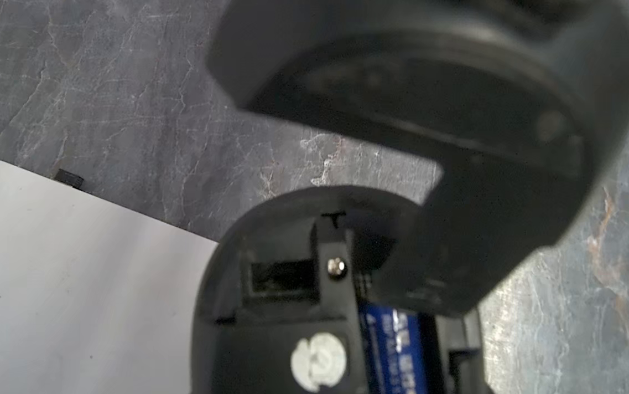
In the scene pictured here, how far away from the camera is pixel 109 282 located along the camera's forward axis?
0.209 m

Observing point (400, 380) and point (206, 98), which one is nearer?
point (400, 380)

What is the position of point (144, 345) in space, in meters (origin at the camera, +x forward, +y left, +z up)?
(0.199, 0.087, -0.072)

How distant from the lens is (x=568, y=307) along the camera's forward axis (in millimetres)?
202

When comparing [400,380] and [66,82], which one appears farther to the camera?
[66,82]

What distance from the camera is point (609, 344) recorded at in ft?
0.644

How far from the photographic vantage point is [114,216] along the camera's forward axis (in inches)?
8.61

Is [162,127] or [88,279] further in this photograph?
[162,127]

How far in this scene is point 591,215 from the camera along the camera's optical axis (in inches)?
8.45

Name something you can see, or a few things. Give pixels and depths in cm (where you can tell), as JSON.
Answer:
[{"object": "curved black cover", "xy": [370, 51]}, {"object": "small black stub", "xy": [67, 177], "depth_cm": 23.6}, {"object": "blue battery", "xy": [400, 380], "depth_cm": 7.0}, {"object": "wireless mouse", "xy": [285, 380], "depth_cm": 6.8}]

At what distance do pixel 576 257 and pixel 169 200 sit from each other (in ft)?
0.797

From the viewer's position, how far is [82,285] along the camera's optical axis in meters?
0.209

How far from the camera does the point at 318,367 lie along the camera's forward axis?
6.8cm

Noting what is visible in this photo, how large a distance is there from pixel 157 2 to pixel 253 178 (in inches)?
5.75

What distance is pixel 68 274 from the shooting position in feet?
0.694

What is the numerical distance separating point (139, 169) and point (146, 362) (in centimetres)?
10.6

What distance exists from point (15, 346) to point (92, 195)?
0.081 metres

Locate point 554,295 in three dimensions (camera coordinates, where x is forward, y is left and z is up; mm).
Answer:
(204, -135, -51)
